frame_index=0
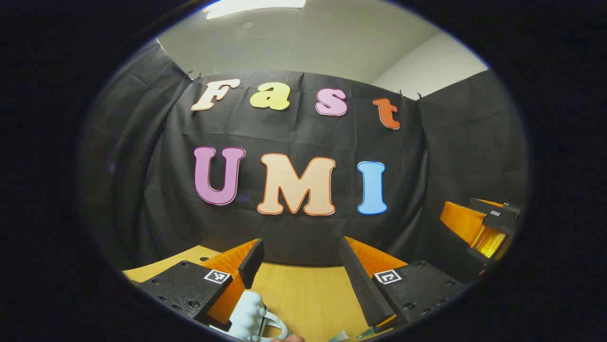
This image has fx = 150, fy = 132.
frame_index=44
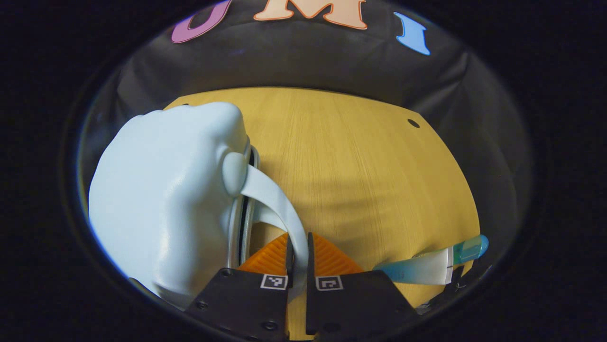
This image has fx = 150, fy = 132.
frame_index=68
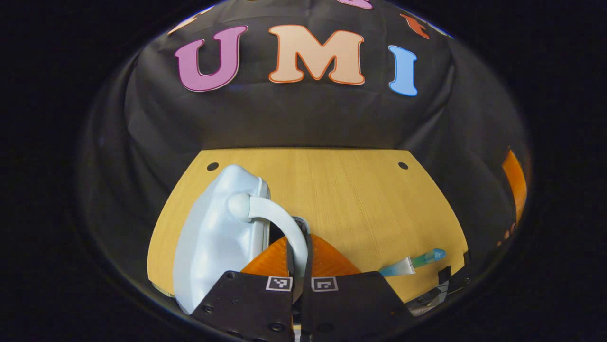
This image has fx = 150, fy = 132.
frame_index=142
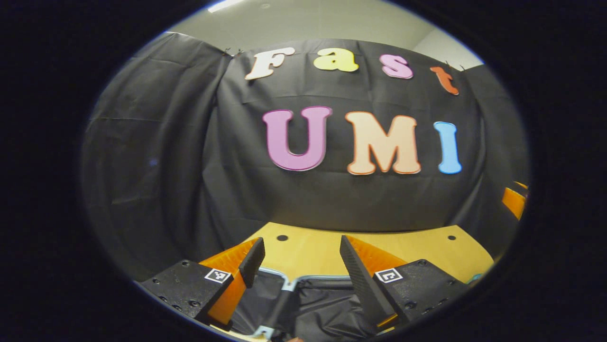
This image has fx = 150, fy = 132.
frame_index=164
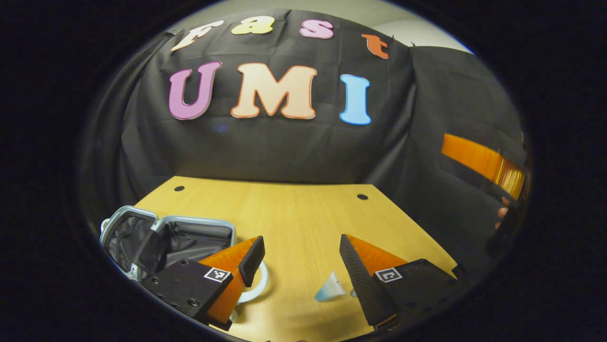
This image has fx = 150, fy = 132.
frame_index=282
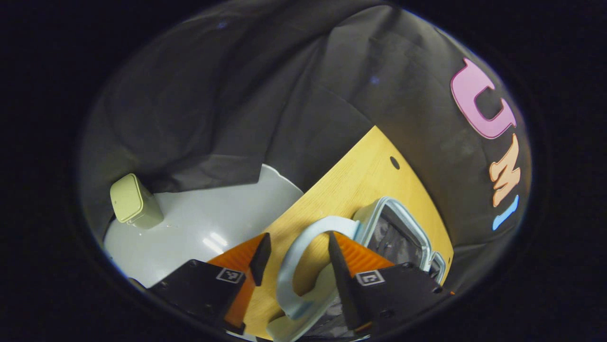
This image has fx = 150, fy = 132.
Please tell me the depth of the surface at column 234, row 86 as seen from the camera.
36.8 cm
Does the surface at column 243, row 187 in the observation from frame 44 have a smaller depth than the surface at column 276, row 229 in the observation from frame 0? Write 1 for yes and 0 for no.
1
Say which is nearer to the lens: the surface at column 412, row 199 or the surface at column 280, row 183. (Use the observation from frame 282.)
the surface at column 412, row 199
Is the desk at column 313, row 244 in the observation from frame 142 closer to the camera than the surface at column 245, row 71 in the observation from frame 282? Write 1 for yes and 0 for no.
0
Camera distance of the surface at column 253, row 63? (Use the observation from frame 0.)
156.3 cm
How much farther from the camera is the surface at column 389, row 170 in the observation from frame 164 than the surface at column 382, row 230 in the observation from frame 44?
54.2 cm
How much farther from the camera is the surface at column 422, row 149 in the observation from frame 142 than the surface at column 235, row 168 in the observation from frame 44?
40.8 cm
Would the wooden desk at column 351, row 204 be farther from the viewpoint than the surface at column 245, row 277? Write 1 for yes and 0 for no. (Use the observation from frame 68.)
1
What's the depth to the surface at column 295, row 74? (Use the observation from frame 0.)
76.2 cm
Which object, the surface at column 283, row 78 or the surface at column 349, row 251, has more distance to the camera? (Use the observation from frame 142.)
the surface at column 283, row 78
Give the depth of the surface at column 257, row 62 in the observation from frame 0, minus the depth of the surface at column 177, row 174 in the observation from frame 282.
100.6 cm
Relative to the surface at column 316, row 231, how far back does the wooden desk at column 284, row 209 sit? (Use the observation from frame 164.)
9.7 cm
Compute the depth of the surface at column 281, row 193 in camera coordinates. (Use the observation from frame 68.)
46.4 cm
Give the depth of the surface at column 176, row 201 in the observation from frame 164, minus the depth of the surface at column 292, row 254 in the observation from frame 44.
32.3 cm
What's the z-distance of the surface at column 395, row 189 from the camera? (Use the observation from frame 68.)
47.7 cm
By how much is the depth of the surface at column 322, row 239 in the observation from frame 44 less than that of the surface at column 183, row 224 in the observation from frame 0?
48.8 cm
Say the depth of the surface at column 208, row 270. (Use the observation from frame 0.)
6.1 cm
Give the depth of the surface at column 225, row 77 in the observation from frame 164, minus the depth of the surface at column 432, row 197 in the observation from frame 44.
20.3 cm
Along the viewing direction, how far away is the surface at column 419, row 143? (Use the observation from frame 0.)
70.3 cm
